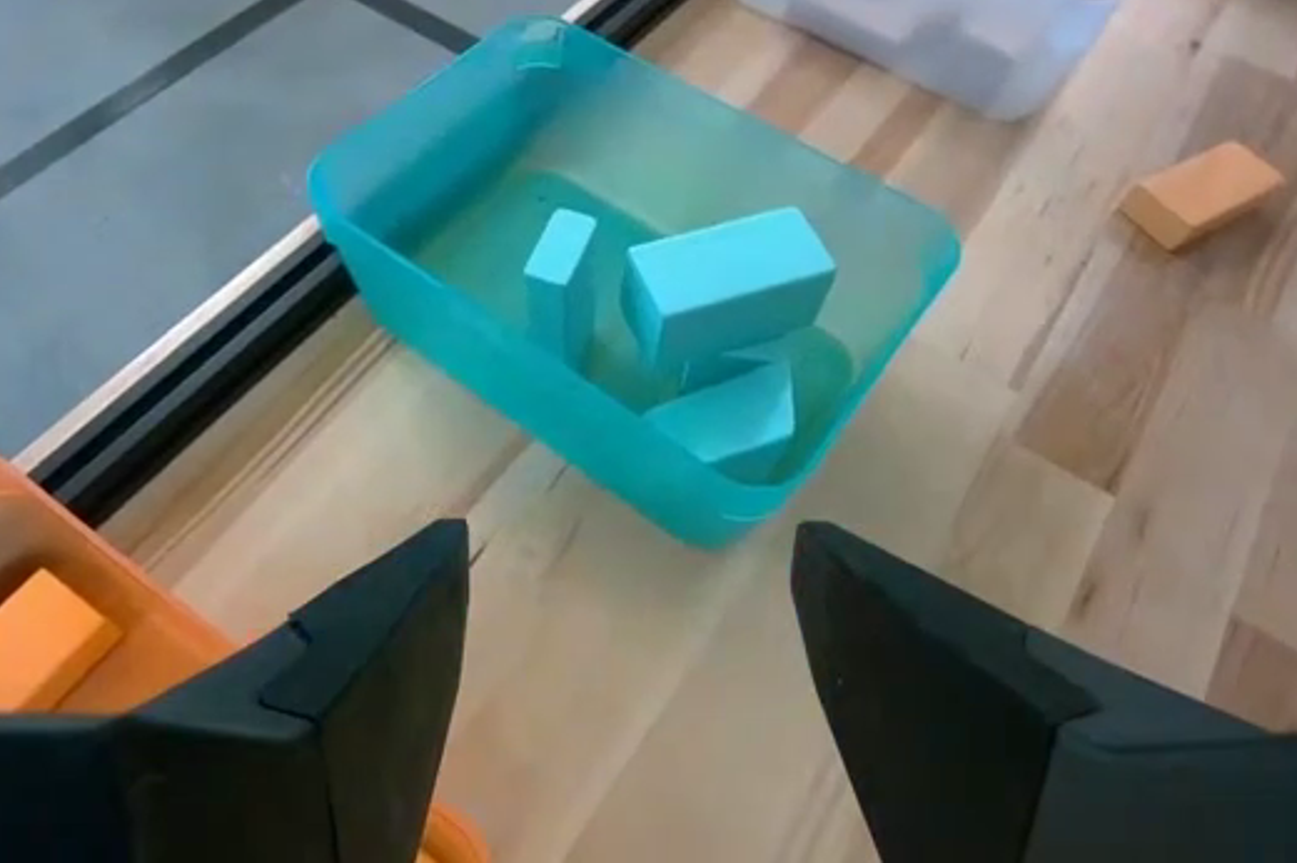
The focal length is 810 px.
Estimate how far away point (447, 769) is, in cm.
23.3
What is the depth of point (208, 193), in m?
1.469
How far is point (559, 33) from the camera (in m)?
0.302
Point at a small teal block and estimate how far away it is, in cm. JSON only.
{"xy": [729, 280], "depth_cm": 24.8}
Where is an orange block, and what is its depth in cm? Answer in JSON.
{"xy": [1200, 193], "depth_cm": 33.7}
